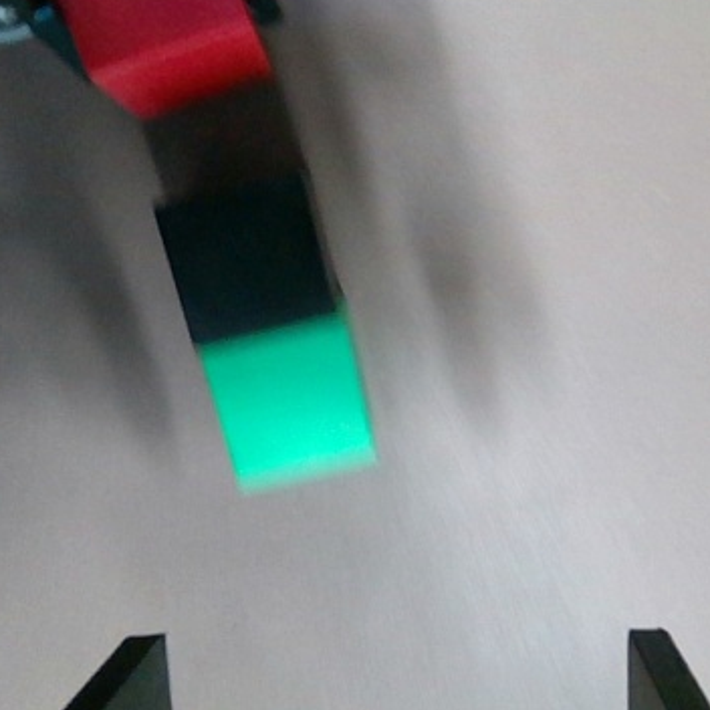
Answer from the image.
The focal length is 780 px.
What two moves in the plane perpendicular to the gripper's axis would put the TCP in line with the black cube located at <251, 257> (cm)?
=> left 3.6 centimetres and up 8.1 centimetres
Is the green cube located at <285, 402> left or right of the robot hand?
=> left
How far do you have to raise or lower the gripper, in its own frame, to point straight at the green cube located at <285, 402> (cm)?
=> up 4.6 centimetres
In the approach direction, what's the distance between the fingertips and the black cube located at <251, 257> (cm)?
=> 2.9 centimetres
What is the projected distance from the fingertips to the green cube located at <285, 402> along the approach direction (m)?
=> 0.032 metres
